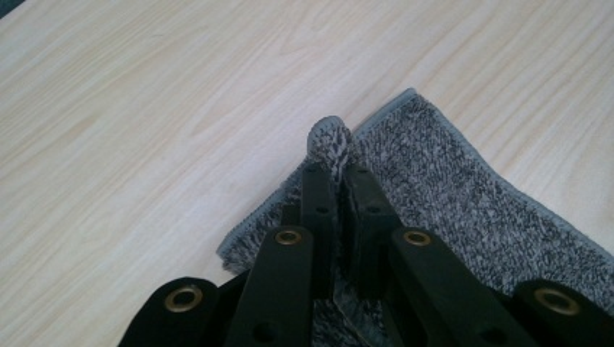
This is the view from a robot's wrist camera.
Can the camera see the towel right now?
yes
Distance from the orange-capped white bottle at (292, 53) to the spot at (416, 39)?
I can't spot any orange-capped white bottle.
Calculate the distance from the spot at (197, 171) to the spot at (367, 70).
~11.7 cm
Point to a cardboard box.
I can't tell, because I don't see any cardboard box.
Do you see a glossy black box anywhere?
no
